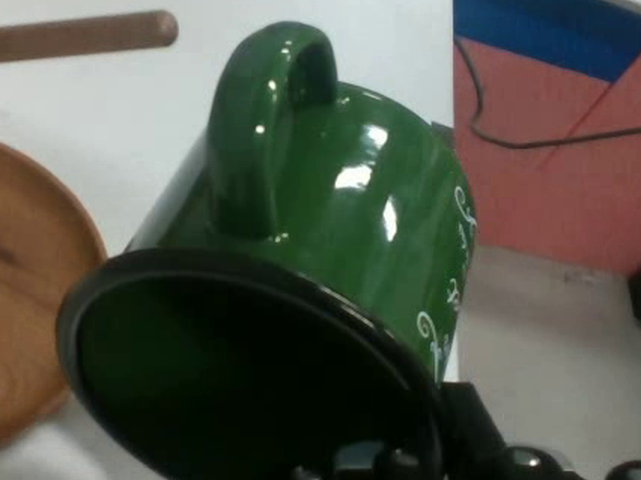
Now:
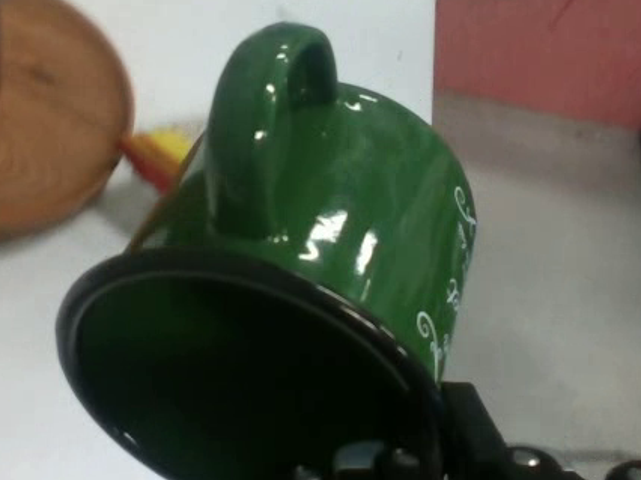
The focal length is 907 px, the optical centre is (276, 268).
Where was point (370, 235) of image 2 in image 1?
moved
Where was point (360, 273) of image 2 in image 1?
moved
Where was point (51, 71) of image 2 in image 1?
[11, 248]
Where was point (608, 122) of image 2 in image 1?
[595, 266]
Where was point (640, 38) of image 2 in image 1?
[630, 184]
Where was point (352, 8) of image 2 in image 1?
hidden
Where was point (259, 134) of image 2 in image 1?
moved
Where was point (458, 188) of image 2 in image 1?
on the gripper
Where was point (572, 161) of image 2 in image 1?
[560, 306]
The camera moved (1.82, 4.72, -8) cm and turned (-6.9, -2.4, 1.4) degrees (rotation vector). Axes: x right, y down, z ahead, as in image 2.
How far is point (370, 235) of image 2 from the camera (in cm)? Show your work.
Same point in image 1: it moved, so can't triangulate
Depth ≈ 16.7 cm
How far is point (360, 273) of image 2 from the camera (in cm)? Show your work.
Same point in image 1: it moved, so can't triangulate
Depth ≈ 16.0 cm
